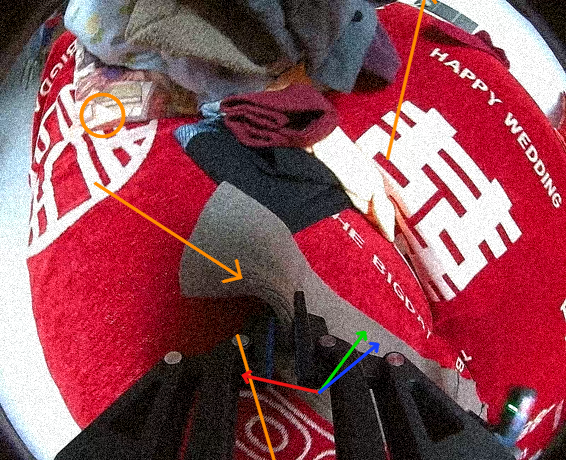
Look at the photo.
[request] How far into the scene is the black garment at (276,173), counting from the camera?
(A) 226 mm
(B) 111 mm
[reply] (A)
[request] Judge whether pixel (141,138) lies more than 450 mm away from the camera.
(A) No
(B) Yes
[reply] (A)
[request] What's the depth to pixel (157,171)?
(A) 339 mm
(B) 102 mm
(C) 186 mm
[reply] (C)
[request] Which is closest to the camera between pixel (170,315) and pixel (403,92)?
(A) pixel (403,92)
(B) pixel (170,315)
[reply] (B)
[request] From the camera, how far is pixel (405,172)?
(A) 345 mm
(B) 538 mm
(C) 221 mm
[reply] (A)
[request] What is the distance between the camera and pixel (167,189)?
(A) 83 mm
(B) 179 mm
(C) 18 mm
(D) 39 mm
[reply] (B)
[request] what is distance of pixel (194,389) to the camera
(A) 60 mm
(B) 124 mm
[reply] (A)
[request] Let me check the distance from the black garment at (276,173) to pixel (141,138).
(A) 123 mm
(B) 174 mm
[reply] (B)
